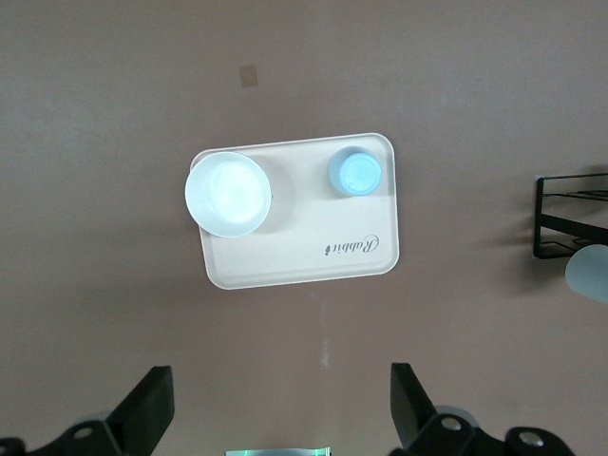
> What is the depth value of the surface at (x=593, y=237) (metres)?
0.474 metres.
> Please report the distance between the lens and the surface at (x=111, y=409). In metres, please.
0.642 metres.
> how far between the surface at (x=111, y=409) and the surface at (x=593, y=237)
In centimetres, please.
79.7 centimetres.
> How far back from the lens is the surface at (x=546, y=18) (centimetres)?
52.1 centimetres.
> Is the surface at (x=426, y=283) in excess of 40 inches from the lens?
No.
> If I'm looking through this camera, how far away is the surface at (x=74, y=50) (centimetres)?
52.2 centimetres.
